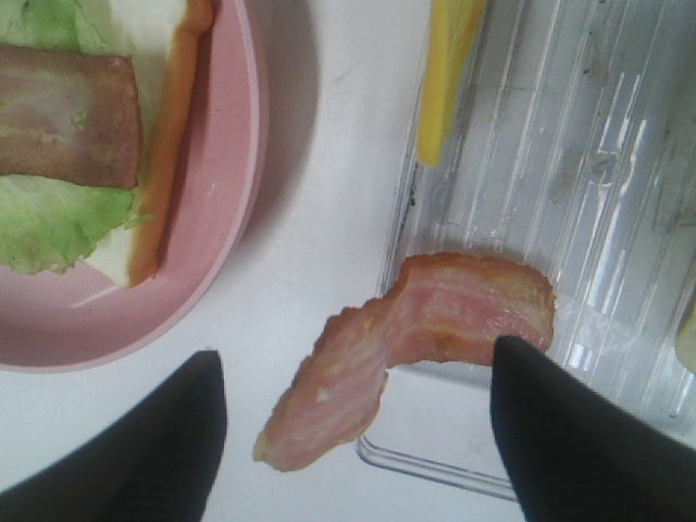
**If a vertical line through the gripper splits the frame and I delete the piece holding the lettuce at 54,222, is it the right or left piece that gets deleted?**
left

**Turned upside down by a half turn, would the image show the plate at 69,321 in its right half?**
yes

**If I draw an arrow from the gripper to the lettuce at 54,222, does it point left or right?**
left

